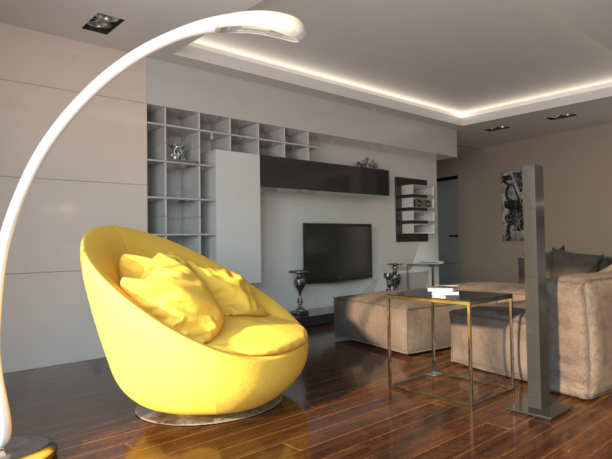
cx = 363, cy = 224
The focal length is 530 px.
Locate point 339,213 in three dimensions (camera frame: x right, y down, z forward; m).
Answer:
(-0.30, -0.13, 6.54)

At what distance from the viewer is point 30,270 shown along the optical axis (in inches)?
151

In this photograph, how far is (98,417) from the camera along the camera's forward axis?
2723 millimetres

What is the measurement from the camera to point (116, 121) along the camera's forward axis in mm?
4309

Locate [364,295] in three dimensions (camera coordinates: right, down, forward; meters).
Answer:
(0.00, 0.63, 4.66)

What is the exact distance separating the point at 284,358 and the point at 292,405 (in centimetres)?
40

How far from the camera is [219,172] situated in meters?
4.96

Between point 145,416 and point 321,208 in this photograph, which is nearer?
point 145,416

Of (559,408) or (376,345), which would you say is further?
(376,345)

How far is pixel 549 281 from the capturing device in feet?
9.94

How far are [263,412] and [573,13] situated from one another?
11.1 feet

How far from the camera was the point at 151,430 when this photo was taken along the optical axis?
2.52 m

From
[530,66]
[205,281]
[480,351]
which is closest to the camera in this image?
[205,281]

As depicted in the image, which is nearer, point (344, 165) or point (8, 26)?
point (8, 26)

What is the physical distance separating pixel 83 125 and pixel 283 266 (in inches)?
99.5

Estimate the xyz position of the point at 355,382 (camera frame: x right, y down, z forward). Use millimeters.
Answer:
(-51, 997, 3308)

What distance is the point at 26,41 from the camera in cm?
388

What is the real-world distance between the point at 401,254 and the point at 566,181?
9.28 ft

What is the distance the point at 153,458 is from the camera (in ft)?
7.17

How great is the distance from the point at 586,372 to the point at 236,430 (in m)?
1.86

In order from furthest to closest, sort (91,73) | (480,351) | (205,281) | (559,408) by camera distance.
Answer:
1. (91,73)
2. (480,351)
3. (205,281)
4. (559,408)

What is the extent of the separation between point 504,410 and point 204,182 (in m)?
3.55

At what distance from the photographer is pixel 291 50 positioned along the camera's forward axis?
4.93m
